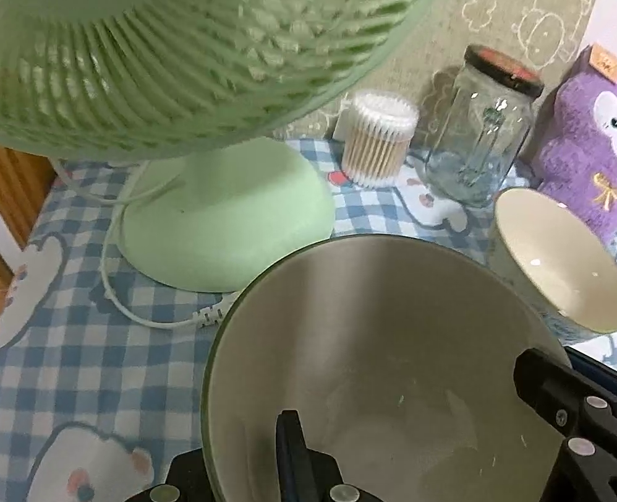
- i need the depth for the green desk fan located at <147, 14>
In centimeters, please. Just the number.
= 8.0
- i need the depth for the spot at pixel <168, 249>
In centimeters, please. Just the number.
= 23.8
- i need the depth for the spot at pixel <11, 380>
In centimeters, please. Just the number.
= 17.2
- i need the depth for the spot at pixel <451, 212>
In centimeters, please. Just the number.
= 33.1
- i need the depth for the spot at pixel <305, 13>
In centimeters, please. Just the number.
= 9.4
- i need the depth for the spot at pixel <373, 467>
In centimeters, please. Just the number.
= 12.9
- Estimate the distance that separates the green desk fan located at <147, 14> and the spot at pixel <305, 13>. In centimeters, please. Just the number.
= 4.3
